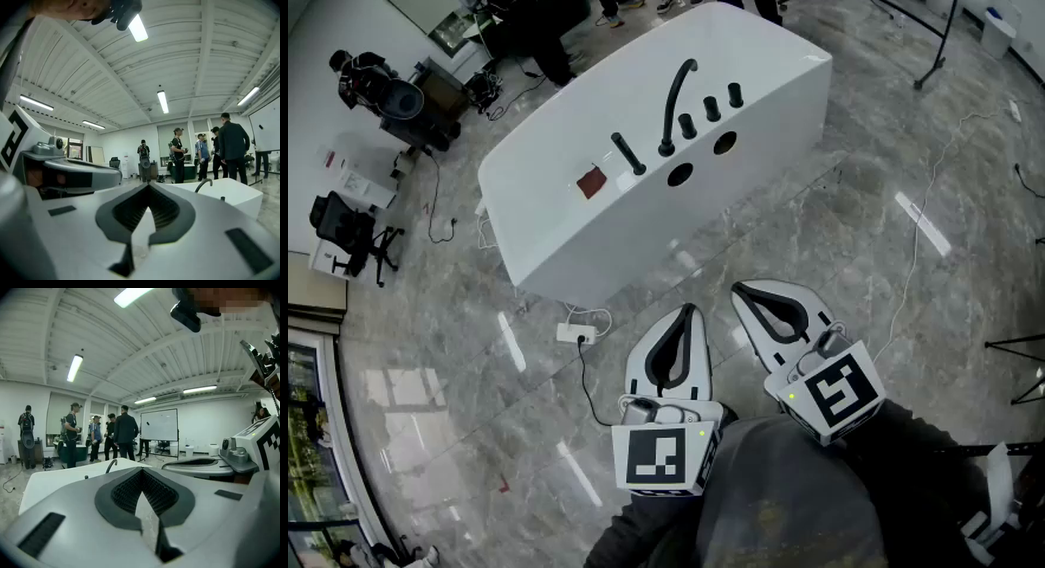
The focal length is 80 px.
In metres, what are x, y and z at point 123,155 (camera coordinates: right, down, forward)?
(-0.920, 0.851, 4.492)

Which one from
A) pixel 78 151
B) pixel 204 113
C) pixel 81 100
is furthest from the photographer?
pixel 78 151

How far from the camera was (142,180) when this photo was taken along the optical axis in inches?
127.11

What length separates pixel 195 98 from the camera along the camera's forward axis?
2086 millimetres

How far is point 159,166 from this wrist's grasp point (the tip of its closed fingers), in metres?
3.976

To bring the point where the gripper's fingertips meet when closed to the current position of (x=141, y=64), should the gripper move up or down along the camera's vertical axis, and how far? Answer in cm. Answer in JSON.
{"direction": "up", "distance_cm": 161.4}

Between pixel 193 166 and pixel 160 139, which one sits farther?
pixel 160 139

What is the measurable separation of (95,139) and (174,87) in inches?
206.69

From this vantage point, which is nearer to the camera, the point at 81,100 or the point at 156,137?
the point at 81,100

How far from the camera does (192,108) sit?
108.37 inches

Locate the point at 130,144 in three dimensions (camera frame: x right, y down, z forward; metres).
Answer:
(-0.516, 0.250, 4.450)

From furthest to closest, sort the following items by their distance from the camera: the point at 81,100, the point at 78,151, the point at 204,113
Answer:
the point at 78,151
the point at 204,113
the point at 81,100

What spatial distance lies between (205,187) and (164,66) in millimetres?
2347

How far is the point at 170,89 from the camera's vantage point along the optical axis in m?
2.119

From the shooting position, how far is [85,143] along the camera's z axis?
4564 millimetres

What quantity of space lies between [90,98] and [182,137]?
401.9 centimetres

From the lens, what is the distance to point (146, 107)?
8.935 ft

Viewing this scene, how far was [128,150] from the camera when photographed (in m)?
4.441

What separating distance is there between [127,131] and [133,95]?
2520mm

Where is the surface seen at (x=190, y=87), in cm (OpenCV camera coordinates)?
(143.9, -156.7, 191.8)

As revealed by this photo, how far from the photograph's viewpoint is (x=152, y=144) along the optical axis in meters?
4.034

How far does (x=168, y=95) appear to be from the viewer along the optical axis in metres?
2.340

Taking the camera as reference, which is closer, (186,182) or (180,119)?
(186,182)

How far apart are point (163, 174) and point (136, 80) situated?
3.529 m

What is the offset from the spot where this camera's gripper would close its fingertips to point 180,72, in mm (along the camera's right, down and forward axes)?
(903, -1661, 1405)

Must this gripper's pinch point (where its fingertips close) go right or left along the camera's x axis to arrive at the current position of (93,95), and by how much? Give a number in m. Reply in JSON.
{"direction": "left", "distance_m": 1.423}

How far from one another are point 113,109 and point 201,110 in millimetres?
3817
